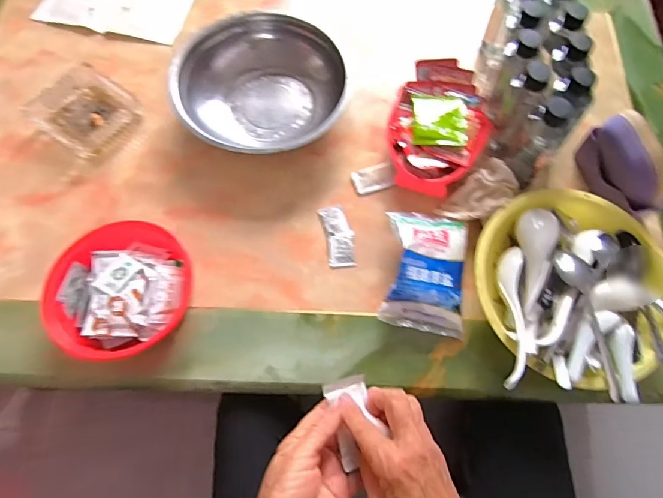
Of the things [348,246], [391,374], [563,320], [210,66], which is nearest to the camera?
[563,320]

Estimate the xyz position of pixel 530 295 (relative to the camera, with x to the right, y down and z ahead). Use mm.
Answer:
(243, 56, 503)

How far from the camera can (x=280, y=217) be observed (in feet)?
2.097

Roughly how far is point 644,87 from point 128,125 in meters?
0.858

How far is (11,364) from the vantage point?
0.597m

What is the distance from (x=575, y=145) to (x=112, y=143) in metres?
0.704

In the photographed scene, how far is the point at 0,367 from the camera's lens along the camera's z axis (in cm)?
59.5

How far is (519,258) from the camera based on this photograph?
0.534 meters

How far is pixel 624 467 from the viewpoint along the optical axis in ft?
3.882

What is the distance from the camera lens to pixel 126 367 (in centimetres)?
58.0

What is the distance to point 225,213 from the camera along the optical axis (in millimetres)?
656

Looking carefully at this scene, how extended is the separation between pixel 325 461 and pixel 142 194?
477 millimetres

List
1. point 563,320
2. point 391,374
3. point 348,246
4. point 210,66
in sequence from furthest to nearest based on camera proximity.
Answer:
1. point 210,66
2. point 348,246
3. point 391,374
4. point 563,320

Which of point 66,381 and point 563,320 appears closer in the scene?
point 563,320

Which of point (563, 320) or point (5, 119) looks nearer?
point (563, 320)

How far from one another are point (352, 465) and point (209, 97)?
55.7cm

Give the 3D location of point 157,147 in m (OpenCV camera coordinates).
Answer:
(-0.263, -0.158, 0.694)

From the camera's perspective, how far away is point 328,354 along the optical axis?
0.570 meters

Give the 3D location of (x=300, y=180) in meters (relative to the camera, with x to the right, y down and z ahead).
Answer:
(-0.043, -0.103, 0.657)

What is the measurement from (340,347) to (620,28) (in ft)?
2.526

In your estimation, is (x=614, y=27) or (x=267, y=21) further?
(x=614, y=27)

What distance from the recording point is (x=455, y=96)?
0.633 m

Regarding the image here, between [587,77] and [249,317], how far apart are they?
52.2 centimetres
